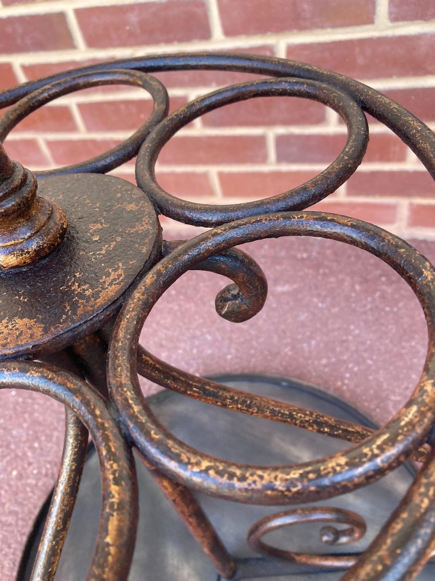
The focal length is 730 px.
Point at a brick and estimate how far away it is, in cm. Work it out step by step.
Position in the image: (334, 147)
Opposite edges: (277, 147), (406, 147)
Apparent size = 406 − 277 = 129 px
Actual size ≈ 19.5 cm
Distance = focal length × actual size ÷ apparent size = 730 × 19.5 ÷ 129 = 110.3 cm
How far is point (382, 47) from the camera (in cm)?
95.3
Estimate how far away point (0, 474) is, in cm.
100.0
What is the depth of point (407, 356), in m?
1.037
